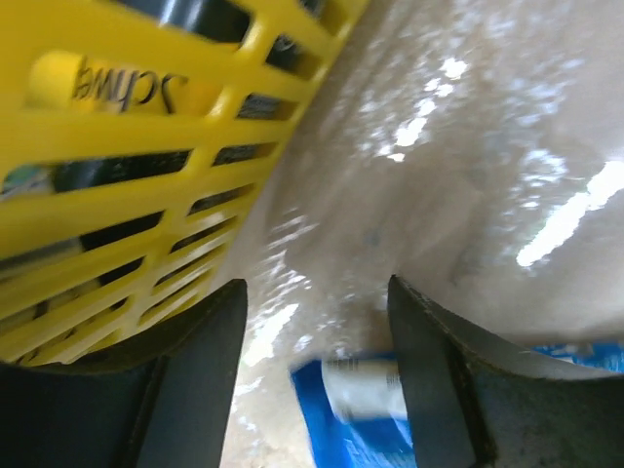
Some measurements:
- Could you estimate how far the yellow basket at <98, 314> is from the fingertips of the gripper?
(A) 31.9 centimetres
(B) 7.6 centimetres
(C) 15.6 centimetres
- B
